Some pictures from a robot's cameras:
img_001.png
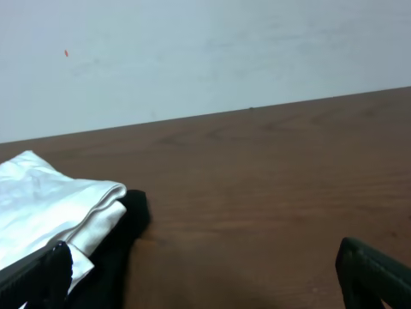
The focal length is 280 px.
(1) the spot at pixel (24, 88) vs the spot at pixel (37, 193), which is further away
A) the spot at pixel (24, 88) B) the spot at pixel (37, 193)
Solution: A
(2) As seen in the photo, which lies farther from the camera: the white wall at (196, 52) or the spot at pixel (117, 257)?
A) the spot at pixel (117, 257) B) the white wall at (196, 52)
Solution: B
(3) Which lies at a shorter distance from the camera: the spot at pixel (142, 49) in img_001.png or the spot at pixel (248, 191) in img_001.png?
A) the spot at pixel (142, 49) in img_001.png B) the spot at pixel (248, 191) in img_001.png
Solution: B
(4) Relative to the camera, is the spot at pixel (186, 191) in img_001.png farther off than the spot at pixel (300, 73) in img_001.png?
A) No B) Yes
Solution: A
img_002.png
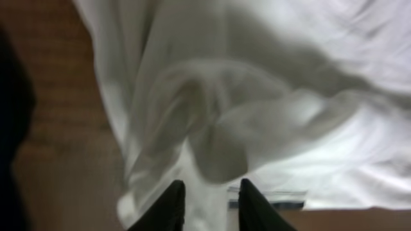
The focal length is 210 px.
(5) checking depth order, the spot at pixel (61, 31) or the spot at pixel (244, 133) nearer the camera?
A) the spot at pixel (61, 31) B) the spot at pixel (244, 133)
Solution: A
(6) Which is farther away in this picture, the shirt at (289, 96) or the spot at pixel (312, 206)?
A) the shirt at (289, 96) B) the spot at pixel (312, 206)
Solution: B
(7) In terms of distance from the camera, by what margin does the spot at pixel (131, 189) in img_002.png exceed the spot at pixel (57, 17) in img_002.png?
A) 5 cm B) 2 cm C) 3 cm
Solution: C
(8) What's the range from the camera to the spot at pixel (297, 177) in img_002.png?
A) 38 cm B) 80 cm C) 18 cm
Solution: C
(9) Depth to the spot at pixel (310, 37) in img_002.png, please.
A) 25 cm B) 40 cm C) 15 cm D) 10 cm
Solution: C
